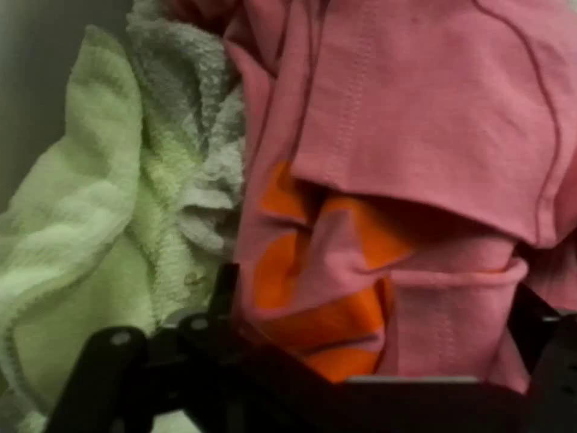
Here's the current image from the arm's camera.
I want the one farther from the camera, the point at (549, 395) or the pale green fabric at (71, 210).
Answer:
pale green fabric at (71, 210)
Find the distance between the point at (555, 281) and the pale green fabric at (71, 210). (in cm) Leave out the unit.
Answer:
16.7
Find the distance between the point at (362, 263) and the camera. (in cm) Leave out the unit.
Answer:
13.9
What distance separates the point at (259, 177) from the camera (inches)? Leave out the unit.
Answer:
5.9
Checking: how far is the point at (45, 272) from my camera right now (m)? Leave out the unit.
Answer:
0.136
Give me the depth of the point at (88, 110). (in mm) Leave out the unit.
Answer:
151
